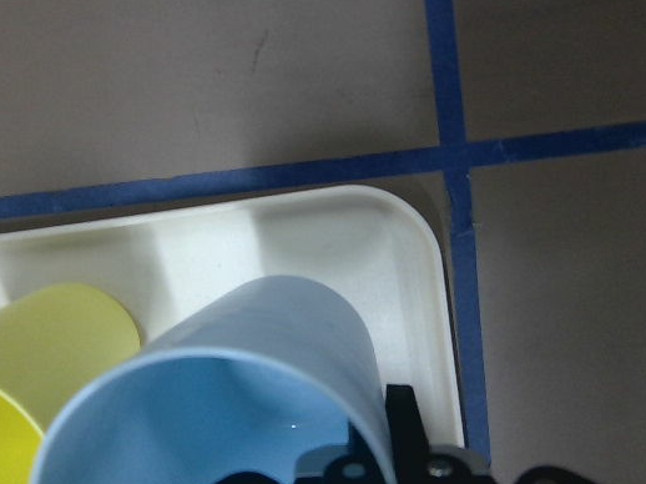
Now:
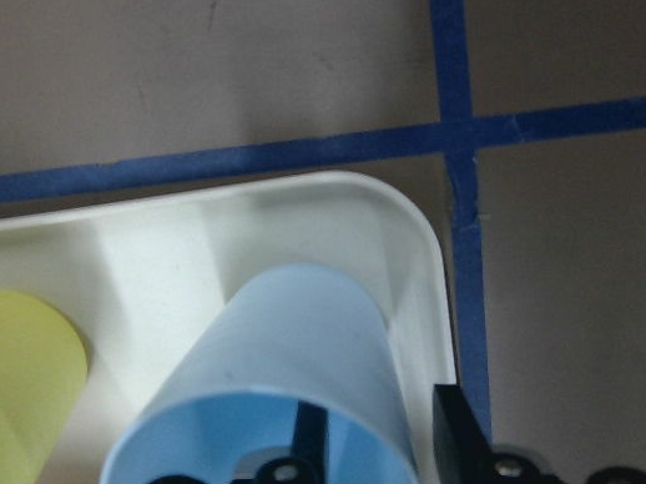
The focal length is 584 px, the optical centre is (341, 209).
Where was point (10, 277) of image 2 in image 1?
[80, 273]
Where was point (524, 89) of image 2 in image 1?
[508, 119]
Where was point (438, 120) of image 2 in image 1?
[438, 144]
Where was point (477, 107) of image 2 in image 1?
[469, 134]
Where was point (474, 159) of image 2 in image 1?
[468, 176]
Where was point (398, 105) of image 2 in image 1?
[405, 132]
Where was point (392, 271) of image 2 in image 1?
[400, 270]
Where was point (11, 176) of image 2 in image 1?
[86, 188]
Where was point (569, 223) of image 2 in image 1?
[548, 231]
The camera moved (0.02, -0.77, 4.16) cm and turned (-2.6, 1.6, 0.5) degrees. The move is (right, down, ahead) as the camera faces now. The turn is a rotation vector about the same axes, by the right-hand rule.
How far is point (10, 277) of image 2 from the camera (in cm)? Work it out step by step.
Match in image 1: (80, 273)
Lens distortion: small
Corrected for the turn = (80, 273) rotated by (2.6, -1.6, -0.5) degrees = (62, 249)
Shift in x = 62 - 10 = 52 px
Pixels from centre = 62 - 341 = -279 px
Depth = (focal length * move right - pixels from centre * move ahead) / shift = (584 * 0.02 - (-279) * 4.16) / 52 = (11.68 - (-1160.64)) / 52 = 1172.32 / 52 = 22.5 cm
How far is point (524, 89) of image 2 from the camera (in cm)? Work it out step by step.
Match in image 1: (508, 119)
Lens distortion: small
Corrected for the turn = (508, 119) rotated by (2.6, -1.6, -0.5) degrees = (491, 91)
Shift in x = 491 - 524 = -33 px
Pixels from centre = 491 - 341 = 150 px
Depth = (focal length * move right - pixels from centre * move ahead) / shift = (584 * 0.02 - 150 * 4.16) / (-33) = (11.68 - 624) / (-33) = -612.32 / (-33) = 18.6 cm
